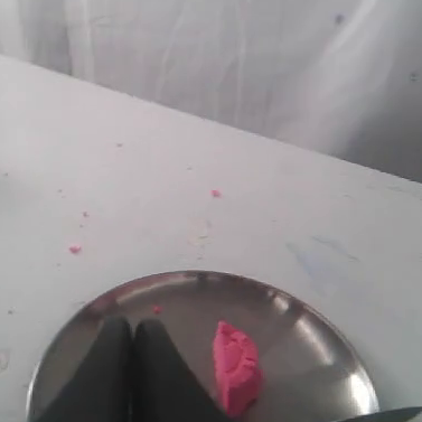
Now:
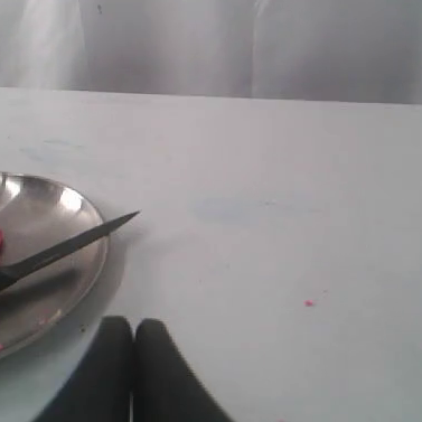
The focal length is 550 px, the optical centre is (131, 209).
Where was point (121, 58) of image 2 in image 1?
[421, 135]
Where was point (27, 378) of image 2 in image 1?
out of view
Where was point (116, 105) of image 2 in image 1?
[403, 198]
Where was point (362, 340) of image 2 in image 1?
out of view
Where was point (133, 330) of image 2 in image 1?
on the gripper
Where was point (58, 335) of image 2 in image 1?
out of view
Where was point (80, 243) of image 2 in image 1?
out of view
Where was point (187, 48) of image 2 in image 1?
out of view
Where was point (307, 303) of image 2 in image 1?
out of view
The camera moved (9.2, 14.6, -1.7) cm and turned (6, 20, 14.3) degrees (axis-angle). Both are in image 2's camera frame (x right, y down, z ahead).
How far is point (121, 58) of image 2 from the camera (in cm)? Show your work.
Same point in image 1: (421, 135)
Lens distortion: small
With the camera's turn undone = (421, 135) rotated by (-6, -20, -14.3) degrees = (189, 159)
Parallax in y = 159 - 58 = 101 px
Pixels from centre = 159 - 209 = -50 px
Depth = (focal length * move down - pixels from centre * move ahead) / parallax = (550 * 14.6 - (-50) * (-1.7)) / 101 = (8030 - 85) / 101 = 7945 / 101 = 78.7 cm
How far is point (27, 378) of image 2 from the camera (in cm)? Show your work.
Same point in image 1: out of view, so can't triangulate
Depth ≈ 32.9 cm
